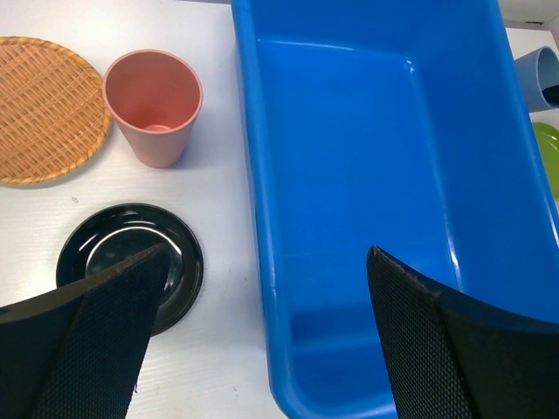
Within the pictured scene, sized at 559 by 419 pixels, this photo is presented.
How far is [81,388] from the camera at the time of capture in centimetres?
8.4

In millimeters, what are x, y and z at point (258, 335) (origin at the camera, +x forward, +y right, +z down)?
(410, -26, 147)

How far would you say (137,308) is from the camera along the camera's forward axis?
116mm

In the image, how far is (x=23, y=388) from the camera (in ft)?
0.218

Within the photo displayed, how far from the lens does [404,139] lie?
1.784 ft

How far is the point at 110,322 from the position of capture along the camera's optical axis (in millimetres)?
98

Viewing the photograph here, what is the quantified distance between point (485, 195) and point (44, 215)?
55.8 centimetres

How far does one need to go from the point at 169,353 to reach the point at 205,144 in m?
0.255

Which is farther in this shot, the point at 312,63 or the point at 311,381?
the point at 312,63

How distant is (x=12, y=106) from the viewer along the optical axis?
14.87 inches

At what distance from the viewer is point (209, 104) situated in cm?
46.0

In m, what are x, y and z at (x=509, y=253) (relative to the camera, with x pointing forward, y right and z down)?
(0.452, 0.306, 0.054)

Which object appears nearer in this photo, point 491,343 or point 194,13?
point 491,343

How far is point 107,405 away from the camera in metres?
0.097

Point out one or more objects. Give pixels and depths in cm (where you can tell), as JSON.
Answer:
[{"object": "black plate", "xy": [122, 253]}, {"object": "tan woven plate", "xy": [44, 109], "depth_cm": 38.6}, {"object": "pink cup", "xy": [154, 105], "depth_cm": 39.1}]

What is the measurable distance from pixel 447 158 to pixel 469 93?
9.7 cm

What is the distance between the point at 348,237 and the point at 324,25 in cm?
31.1

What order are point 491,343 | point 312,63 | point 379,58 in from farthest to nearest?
point 379,58 → point 312,63 → point 491,343
